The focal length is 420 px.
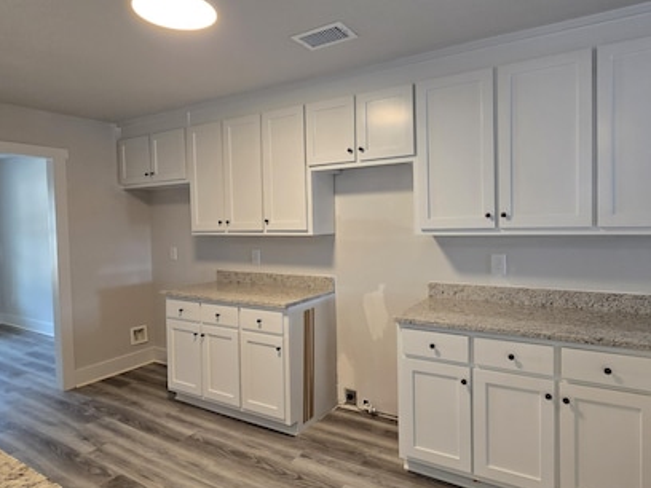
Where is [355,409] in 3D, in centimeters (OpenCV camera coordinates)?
(23, 122, 318)

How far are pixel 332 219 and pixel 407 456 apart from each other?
63.8 inches

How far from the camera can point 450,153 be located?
7.63 feet

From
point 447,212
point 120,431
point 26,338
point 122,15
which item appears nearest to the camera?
point 122,15

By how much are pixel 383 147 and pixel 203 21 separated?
120 cm

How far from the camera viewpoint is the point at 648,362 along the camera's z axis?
168 centimetres

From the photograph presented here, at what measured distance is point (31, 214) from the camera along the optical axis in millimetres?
6099

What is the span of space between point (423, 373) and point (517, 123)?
1.41 m

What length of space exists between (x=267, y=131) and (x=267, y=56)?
68 cm

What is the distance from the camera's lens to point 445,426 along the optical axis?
2.21 meters

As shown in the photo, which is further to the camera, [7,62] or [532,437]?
[7,62]

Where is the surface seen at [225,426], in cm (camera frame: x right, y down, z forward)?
(-69, 128, 306)

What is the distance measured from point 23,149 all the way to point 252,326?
239cm

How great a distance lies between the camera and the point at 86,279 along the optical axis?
394 centimetres

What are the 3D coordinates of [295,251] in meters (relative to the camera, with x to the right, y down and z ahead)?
(-0.22, 0.05, 3.39)

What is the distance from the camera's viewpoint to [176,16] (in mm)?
1964

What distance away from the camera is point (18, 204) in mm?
6280

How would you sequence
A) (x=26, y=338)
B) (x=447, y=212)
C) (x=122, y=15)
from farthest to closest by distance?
(x=26, y=338), (x=447, y=212), (x=122, y=15)

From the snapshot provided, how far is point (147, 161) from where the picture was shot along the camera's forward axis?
386 centimetres

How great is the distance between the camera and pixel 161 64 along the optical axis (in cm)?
260

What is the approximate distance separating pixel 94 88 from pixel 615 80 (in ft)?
10.6

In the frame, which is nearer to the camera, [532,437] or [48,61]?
[532,437]

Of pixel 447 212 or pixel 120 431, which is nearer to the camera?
pixel 447 212
